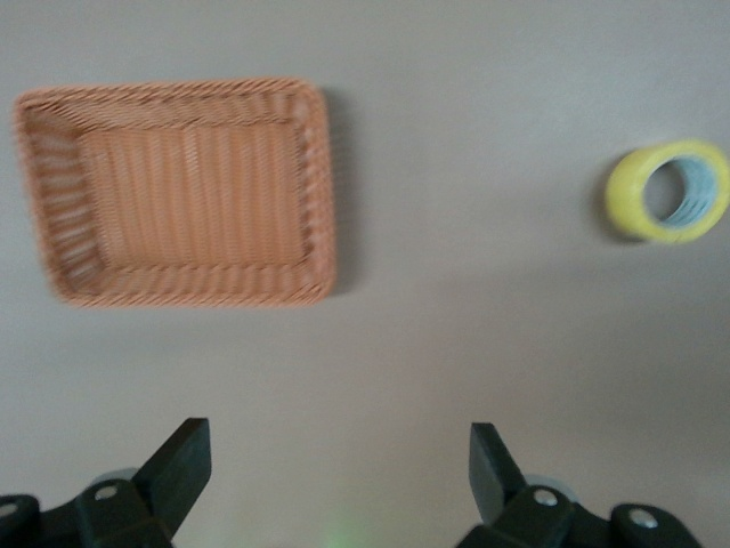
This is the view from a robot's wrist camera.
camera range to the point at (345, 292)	57.0 cm
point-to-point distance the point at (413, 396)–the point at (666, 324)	33.9 cm
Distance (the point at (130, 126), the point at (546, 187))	50.4 cm
